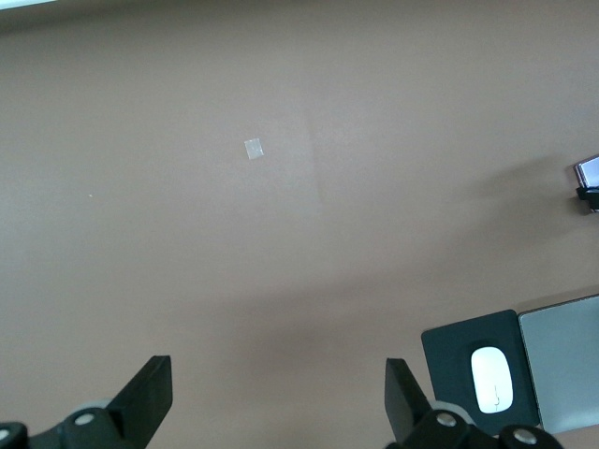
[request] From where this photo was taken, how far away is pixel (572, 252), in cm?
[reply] 59.5 cm
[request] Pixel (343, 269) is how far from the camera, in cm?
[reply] 59.9 cm
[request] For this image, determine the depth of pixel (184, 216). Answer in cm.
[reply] 59.4 cm
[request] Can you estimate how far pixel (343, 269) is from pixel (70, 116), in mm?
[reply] 510 mm
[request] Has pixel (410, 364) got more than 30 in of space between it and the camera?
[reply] no
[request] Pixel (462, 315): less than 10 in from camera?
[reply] no
